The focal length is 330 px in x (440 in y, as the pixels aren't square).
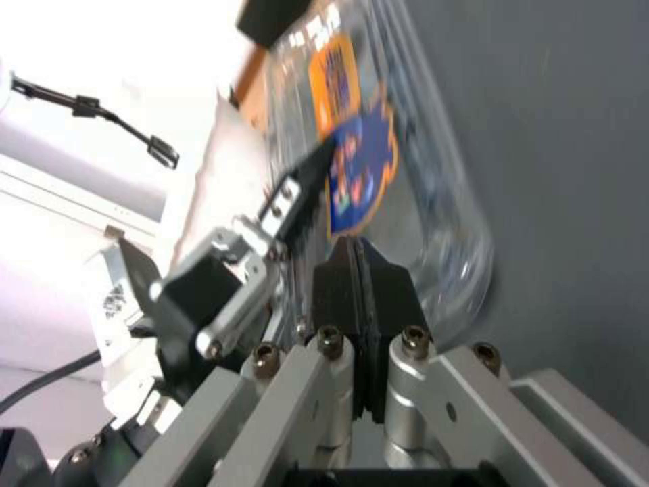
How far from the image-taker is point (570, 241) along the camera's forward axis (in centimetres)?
11.7

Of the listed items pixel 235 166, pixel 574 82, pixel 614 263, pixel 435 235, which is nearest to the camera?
pixel 614 263

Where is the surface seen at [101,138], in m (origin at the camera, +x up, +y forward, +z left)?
(0.203, 0.799, 0.553)

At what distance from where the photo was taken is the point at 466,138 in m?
0.168

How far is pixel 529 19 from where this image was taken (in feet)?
0.507

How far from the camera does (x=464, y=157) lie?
166 millimetres

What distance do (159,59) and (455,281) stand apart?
0.761 metres

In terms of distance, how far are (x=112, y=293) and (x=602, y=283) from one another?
0.225 metres

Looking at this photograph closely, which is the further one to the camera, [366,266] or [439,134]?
[439,134]

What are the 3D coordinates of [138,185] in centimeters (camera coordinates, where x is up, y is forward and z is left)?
(13.2, 90.7, 52.3)

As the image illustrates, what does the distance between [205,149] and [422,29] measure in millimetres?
213

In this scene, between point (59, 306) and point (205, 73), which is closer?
point (205, 73)

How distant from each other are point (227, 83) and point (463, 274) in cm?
69.6

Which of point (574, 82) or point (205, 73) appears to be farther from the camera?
point (205, 73)

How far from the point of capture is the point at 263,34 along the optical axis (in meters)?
0.480

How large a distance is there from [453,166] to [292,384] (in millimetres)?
132

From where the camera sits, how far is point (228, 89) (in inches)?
28.42

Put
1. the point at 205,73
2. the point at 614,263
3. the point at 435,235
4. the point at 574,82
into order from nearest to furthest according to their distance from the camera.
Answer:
1. the point at 614,263
2. the point at 574,82
3. the point at 435,235
4. the point at 205,73

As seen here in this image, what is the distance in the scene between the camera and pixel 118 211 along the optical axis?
0.865 metres

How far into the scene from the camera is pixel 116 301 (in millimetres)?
182

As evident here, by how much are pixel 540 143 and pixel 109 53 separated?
2.733ft

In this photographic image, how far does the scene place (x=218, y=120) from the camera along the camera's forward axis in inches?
13.27

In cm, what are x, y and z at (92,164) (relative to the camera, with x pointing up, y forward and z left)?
(16.8, 85.6, 61.5)
